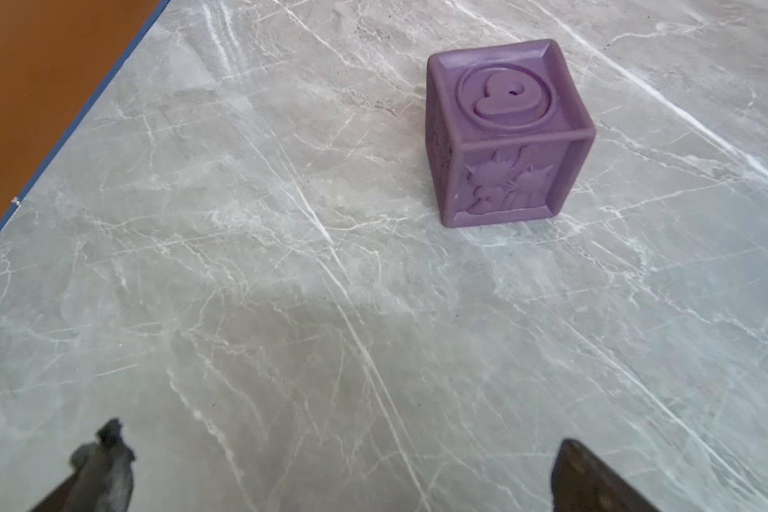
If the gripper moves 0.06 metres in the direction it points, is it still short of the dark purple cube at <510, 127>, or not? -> Yes
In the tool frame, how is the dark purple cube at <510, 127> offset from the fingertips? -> Right 0.065 metres; up 0.042 metres; forward 0.104 metres
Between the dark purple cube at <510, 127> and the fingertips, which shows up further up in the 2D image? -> The dark purple cube at <510, 127>
